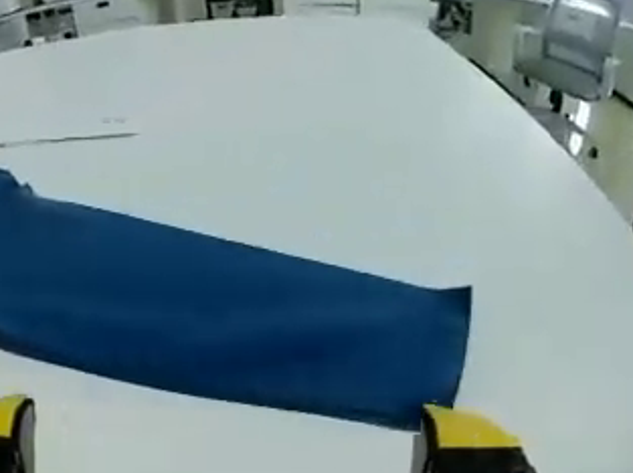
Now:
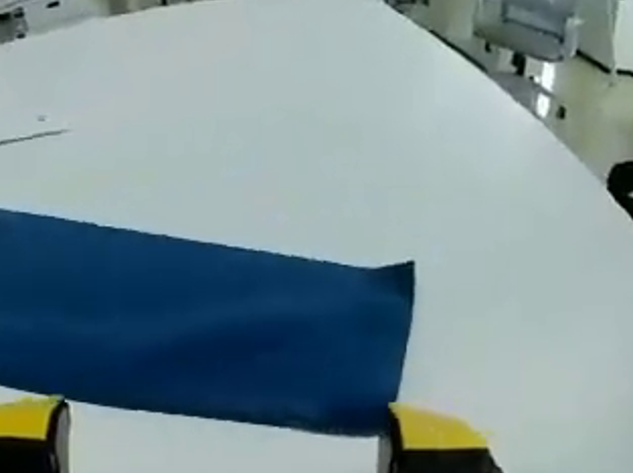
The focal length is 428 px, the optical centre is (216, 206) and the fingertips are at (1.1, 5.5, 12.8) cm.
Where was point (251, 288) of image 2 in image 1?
[318, 297]
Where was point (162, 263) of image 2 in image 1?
[234, 268]
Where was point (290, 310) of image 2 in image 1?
[359, 320]
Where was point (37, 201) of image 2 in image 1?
[109, 198]
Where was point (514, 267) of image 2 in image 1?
[549, 296]
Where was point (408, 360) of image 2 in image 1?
[464, 375]
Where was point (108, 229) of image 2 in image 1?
[183, 231]
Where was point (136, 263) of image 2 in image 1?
[209, 266]
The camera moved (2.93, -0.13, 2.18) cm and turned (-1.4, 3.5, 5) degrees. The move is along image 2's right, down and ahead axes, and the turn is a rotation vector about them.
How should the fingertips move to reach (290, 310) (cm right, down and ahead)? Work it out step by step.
Same point in image 1: (359, 320)
Lens distortion: too large to triangulate
Estimated depth ~ 19.1 cm
Right of the camera ~ 3.4 cm
Down from the camera ~ 4.8 cm
From the fingertips = (right, down, depth) - fingertips = (3.4, 4.8, 19.1) - (1.1, 5.5, 12.8) = (2.3, -0.7, 6.3) cm
Would the fingertips close on that exact spot? no
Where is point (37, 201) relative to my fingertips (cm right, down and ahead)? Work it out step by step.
Same point in image 1: (109, 198)
Lens distortion: too large to triangulate
Estimated depth ~ 30.1 cm
Right of the camera ~ -13.4 cm
Down from the camera ~ -0.4 cm
From the fingertips = (right, down, depth) - fingertips = (-13.4, -0.4, 30.1) - (1.1, 5.5, 12.8) = (-14.5, -5.9, 17.3) cm
Would the fingertips close on that exact spot? no
